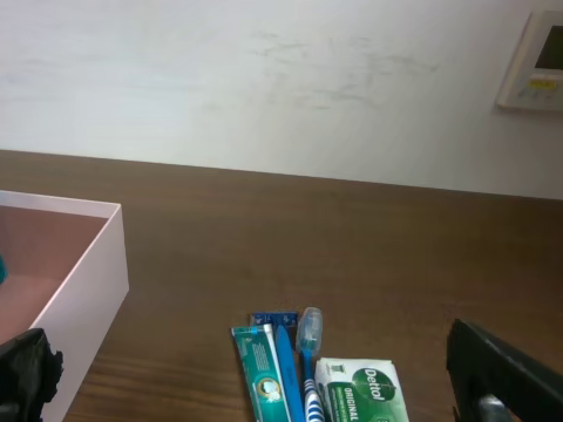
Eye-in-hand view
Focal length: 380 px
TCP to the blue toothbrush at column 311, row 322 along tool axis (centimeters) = 16.9
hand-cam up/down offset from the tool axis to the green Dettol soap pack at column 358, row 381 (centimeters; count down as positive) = 13.7
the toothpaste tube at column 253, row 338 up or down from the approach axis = down
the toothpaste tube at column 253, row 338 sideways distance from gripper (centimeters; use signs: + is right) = 1.5
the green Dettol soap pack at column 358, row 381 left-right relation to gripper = right
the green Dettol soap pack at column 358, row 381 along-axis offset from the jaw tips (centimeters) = 11.0
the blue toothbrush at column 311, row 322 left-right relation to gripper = right
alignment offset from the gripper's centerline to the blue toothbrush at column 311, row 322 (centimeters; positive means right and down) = [6.2, 13.9]
